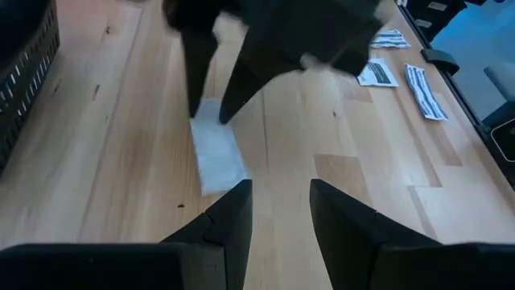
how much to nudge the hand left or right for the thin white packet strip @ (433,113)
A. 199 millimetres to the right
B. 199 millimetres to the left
A. 199 millimetres to the right
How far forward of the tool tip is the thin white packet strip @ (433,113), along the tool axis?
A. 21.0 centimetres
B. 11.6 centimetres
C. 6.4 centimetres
A. 21.0 centimetres
